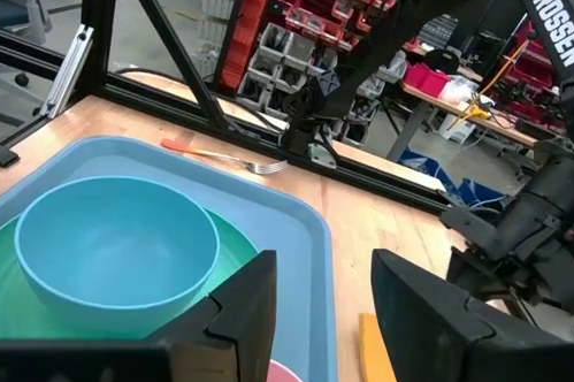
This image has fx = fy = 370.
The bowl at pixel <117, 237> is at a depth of 33 cm.
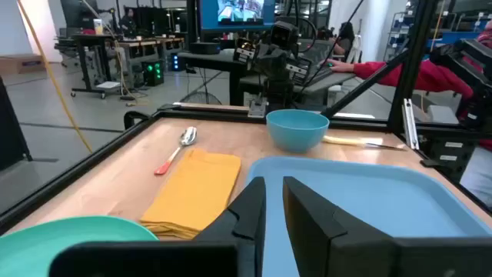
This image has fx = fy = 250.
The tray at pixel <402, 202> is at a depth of 44 cm.
